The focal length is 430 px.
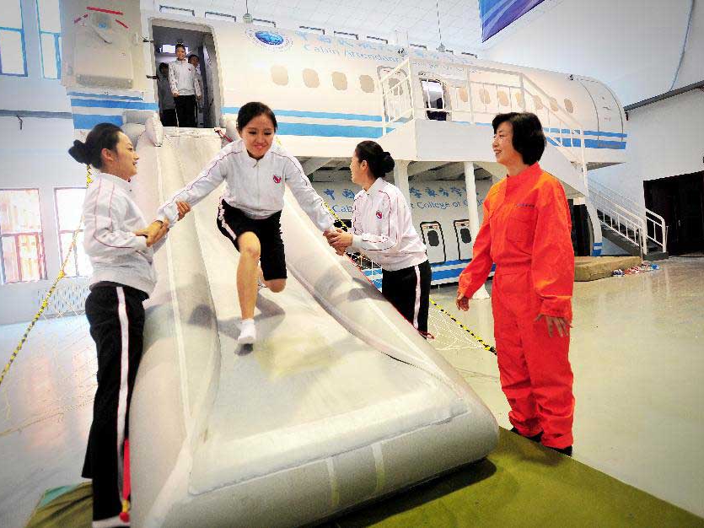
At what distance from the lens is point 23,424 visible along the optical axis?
9.90 ft

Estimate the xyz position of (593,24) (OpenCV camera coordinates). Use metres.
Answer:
(7.23, -7.14, 12.70)

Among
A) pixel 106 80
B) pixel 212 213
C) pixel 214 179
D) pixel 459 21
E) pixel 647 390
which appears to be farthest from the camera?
pixel 459 21

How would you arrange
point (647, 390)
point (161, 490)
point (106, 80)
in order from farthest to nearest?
point (106, 80)
point (647, 390)
point (161, 490)

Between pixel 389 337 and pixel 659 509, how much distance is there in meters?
1.17

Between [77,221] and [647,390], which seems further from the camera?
[77,221]

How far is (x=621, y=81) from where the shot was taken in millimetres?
12522

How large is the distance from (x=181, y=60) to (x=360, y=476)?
588 cm

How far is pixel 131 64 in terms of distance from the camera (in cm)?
476

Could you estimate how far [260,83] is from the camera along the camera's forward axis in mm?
6598

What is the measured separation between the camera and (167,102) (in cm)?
632

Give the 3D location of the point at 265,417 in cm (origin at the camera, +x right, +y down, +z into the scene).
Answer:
(-31, 55, 154)

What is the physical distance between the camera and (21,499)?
1.98 metres

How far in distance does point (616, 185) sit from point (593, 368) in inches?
488

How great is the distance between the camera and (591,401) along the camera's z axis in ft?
8.18

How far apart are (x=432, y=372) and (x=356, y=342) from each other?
0.45 metres

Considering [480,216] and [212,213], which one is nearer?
[212,213]

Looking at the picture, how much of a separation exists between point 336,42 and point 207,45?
2.38 metres

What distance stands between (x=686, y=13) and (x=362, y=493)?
567 inches

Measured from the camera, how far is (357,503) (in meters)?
1.46

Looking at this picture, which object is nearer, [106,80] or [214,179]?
[214,179]

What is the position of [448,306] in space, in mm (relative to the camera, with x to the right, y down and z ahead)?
(1472, 646, 6472)

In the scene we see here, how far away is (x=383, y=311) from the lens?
7.32 feet
